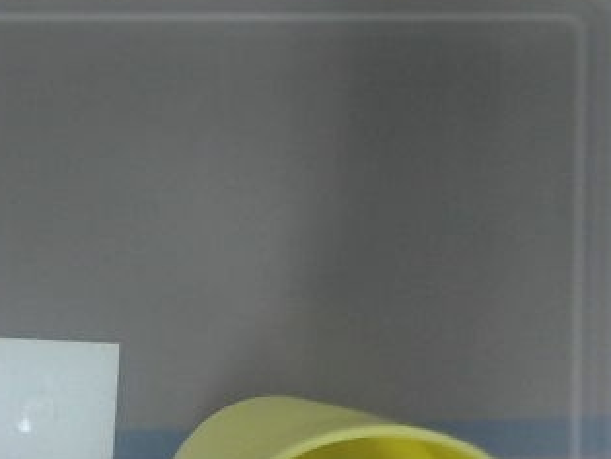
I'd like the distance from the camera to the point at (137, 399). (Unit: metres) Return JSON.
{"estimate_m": 0.239}
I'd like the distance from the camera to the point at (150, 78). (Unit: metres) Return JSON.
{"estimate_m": 0.233}
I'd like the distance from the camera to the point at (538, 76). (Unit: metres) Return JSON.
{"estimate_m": 0.246}
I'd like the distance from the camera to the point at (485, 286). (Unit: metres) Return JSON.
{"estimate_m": 0.248}
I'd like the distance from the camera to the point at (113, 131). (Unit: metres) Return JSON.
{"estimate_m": 0.233}
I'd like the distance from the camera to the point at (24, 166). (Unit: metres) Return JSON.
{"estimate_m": 0.231}
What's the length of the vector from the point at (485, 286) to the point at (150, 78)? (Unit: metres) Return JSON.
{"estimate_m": 0.104}
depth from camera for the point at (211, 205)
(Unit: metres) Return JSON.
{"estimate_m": 0.238}
